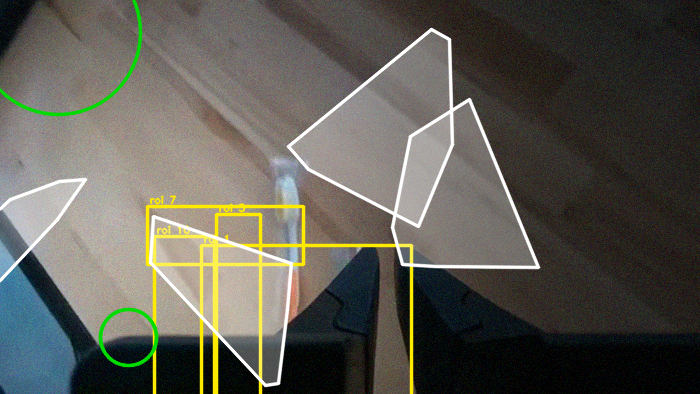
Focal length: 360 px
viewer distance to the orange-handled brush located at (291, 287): 26.0 cm
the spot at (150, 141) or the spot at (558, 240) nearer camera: the spot at (558, 240)
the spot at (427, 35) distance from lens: 24.5 cm
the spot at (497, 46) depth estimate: 23.2 cm
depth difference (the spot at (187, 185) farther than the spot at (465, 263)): 6.6 cm
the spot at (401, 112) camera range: 24.7 cm
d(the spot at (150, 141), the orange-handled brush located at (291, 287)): 18.3 cm
